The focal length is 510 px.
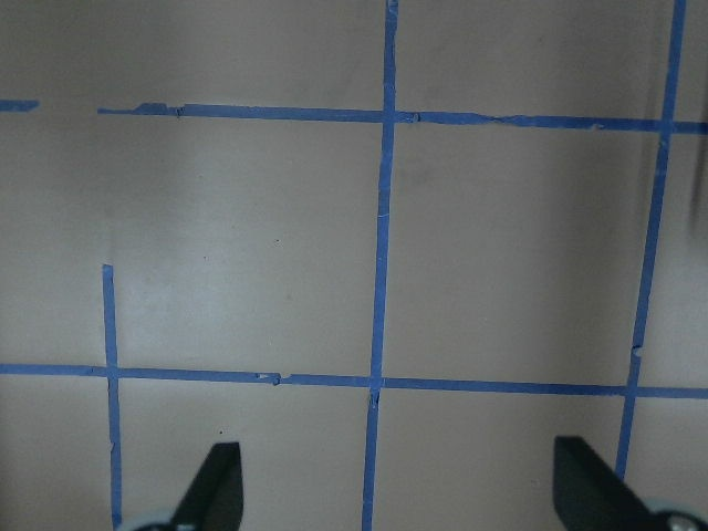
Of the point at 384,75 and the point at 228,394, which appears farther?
the point at 228,394

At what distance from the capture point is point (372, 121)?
1.446 feet

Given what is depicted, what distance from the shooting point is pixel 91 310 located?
1.548ft

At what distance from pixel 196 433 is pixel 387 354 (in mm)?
198

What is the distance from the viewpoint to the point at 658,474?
49.4 cm

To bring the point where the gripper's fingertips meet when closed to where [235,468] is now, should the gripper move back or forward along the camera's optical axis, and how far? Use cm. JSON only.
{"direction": "back", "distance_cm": 2.1}

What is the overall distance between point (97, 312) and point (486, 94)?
39.6cm

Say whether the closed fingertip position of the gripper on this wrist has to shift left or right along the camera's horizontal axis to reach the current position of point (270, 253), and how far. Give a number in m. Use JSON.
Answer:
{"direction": "left", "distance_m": 0.089}

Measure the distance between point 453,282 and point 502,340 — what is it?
72mm

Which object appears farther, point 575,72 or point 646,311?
point 646,311

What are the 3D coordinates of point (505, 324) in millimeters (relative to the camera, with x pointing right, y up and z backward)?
(136, -54, -470)

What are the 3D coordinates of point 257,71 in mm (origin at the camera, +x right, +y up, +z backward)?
(-84, 164, -435)

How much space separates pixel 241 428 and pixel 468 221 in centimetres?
28.7

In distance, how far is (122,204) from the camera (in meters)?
0.455

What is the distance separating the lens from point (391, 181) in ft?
1.474

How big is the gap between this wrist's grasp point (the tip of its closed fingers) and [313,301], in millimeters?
314

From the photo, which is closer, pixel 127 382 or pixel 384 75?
pixel 384 75

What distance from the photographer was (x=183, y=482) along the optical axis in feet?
1.642

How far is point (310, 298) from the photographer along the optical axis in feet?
1.535

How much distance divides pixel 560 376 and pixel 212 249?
0.339 metres

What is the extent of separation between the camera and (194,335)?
475 mm

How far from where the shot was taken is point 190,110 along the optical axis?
1.446 ft

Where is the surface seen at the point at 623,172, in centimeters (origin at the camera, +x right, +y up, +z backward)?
(23.1, 8.1, -44.5)

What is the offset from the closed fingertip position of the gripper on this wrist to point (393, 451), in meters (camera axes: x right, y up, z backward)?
(0.024, -0.121, -0.332)

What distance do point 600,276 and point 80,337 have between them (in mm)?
478
